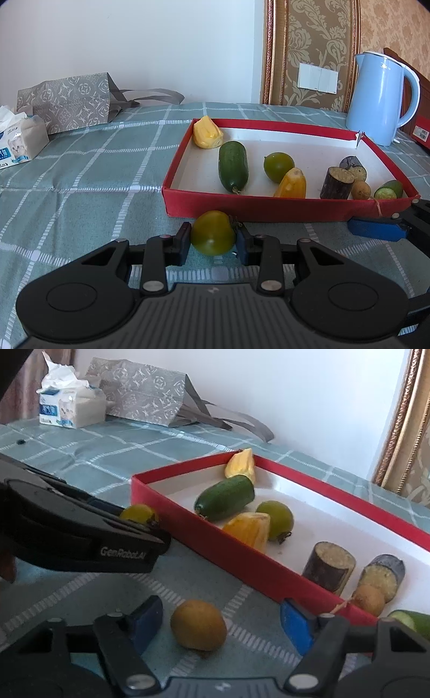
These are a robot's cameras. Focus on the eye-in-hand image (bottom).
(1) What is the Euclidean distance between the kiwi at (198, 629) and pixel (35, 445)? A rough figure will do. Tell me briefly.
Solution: About 42 centimeters, straight-line.
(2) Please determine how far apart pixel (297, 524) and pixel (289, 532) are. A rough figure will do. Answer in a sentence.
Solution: The distance is about 5 centimeters.
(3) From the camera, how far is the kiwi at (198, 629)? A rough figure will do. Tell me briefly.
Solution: 14 centimeters, roughly.
